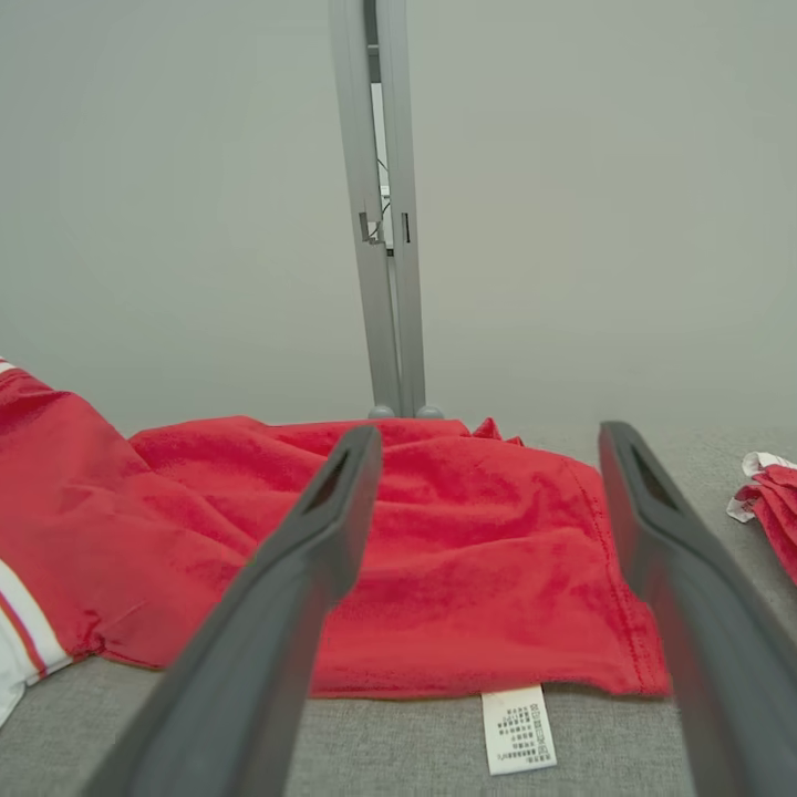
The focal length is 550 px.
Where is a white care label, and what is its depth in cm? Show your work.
Position in the image: (516, 715)
Edge pixels: (485, 735), (548, 725)
Apparent size = √((548 - 485)² + (735 - 725)²) = 64 px
Physical size ≈ 2.5 cm
Distance = focal length × physical size / apparent size = 550 × 2.5 / 64 = 21.5 cm
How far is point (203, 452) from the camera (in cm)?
36.8
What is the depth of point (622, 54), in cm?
58.0
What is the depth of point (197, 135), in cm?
64.8
